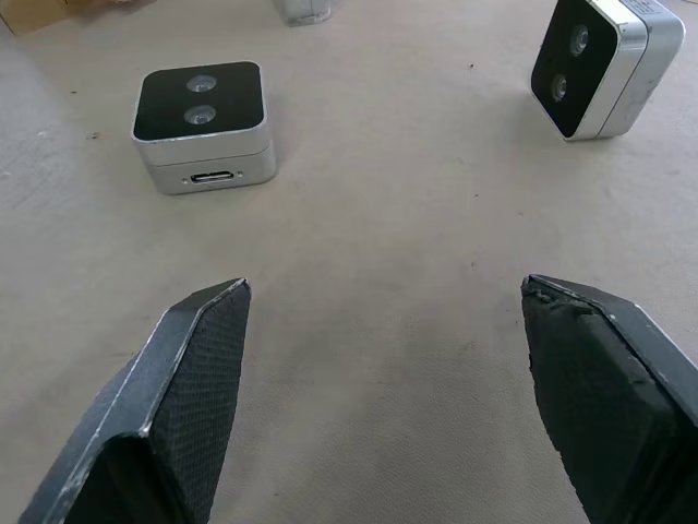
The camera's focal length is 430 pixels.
Tell me if the spot at (263,24) is nearer to the camera than 50 centimetres. Yes.
Can you tell me which is farther away, the spot at (339,391) or the spot at (340,211)? spot at (340,211)
Of the spot at (339,124) and the spot at (351,371), which one is farther from the camera? spot at (339,124)
